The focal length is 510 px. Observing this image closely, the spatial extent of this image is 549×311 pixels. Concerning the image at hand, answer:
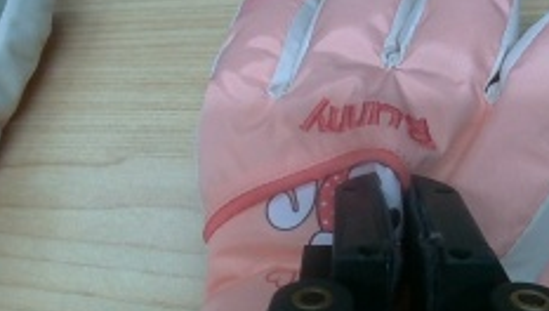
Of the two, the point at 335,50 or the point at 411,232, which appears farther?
the point at 335,50

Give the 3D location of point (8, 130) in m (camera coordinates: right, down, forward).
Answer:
(-0.088, -0.008, 0.186)

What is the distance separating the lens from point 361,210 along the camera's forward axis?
0.09m

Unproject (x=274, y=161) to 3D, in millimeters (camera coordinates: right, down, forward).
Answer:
(0, 2, 127)

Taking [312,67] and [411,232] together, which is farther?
[312,67]

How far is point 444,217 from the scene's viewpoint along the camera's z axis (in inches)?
3.38

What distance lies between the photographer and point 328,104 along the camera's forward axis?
124mm

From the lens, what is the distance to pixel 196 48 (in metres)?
0.19

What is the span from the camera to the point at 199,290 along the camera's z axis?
0.14m

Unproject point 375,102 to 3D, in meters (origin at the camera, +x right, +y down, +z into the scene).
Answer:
(0.024, -0.012, 0.119)

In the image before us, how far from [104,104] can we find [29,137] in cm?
2.7

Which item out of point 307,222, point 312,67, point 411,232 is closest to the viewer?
point 411,232

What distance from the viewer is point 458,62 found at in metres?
0.12

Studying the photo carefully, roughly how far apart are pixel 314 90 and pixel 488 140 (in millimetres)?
44

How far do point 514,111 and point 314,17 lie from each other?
6.7 cm

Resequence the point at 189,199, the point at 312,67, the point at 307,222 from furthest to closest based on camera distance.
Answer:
the point at 189,199, the point at 312,67, the point at 307,222

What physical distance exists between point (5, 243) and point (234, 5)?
11.1 cm

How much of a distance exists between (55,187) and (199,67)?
0.06 meters

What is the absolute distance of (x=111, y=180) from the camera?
169 millimetres

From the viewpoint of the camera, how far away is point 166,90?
183mm

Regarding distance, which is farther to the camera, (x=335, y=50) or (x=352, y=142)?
(x=335, y=50)

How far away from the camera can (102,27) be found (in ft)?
0.67

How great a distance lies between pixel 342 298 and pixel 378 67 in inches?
2.98
